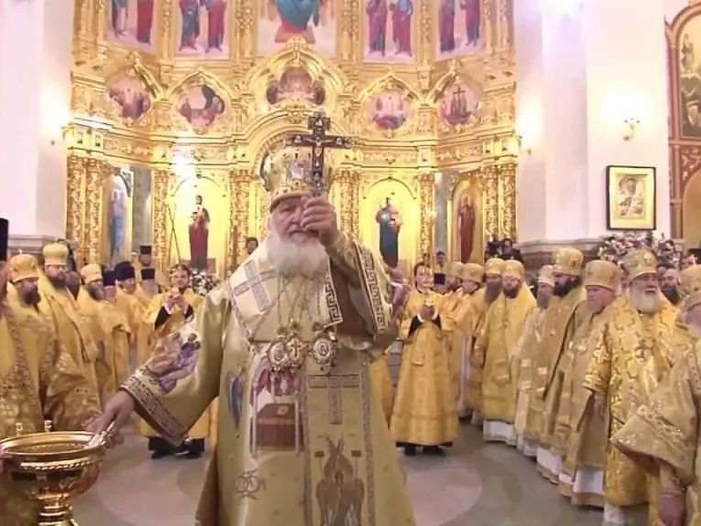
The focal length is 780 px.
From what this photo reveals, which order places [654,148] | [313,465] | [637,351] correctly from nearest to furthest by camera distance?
[313,465]
[637,351]
[654,148]

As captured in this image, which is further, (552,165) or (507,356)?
(552,165)

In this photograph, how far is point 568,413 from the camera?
6619mm

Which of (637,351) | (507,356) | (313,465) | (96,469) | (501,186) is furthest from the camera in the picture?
(501,186)

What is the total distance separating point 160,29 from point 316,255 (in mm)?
14627

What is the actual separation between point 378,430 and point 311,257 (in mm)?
732

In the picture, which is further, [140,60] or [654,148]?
[140,60]

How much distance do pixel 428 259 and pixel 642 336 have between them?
10.4 metres

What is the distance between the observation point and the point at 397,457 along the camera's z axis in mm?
3153

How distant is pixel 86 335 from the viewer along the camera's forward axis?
7.47m

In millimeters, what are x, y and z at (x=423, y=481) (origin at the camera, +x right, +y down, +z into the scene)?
(677, 2018, 7177)

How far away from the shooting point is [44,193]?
11.7 m

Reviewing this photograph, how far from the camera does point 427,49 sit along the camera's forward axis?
16.8 meters

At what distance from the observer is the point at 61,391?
288 centimetres

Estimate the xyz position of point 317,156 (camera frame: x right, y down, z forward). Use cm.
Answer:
(-12, -40, 289)

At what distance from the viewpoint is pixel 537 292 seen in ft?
29.4

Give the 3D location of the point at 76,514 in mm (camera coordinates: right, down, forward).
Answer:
(-2157, 1978, 6041)

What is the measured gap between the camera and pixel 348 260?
2962 millimetres

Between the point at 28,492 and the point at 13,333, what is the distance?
79cm

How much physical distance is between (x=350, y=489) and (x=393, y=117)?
1445cm

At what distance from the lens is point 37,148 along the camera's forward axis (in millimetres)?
11548

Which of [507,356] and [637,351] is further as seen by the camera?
[507,356]

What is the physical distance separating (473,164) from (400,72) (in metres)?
2.85
